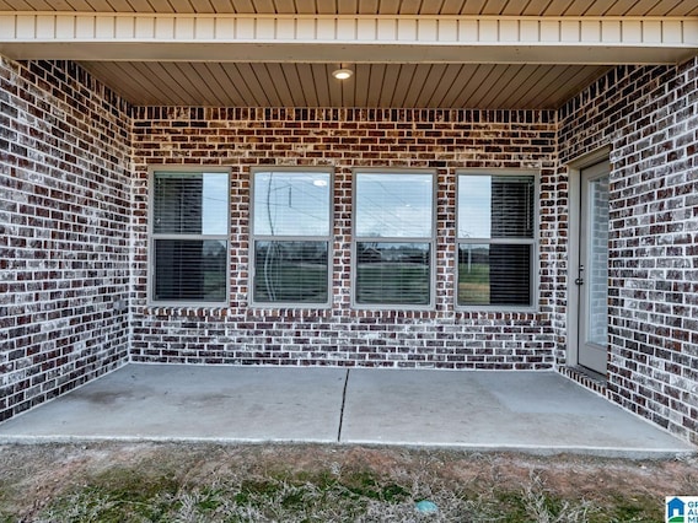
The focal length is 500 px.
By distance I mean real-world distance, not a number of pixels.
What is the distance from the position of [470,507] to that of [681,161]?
2812 millimetres

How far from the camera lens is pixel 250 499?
105 inches

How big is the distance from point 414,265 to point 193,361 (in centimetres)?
272

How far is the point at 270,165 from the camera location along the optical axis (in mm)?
5573

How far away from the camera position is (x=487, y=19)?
341 centimetres

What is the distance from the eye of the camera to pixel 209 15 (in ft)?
11.2

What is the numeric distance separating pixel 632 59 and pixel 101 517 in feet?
14.6

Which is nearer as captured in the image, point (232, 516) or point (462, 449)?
point (232, 516)

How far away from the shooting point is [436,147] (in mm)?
5582

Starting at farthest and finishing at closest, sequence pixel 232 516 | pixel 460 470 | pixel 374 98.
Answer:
pixel 374 98, pixel 460 470, pixel 232 516

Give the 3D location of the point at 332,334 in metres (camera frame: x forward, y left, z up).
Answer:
(5.55, 0.19, -0.82)

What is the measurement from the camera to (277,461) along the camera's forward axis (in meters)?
3.10

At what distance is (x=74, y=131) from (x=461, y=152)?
12.9 feet

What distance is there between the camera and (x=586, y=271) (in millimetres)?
5116

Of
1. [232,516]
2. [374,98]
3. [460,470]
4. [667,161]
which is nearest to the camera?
[232,516]

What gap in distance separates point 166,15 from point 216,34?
1.23 feet

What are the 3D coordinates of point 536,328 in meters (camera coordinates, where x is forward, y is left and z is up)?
(5.52, -2.07, -0.74)

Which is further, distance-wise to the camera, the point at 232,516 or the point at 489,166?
the point at 489,166

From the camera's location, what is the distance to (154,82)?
4.77m

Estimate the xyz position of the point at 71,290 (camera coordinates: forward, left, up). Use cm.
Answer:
(444, 250, -26)

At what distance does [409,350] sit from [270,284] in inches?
68.2

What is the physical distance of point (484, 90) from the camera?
193 inches

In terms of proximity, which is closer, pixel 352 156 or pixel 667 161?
pixel 667 161
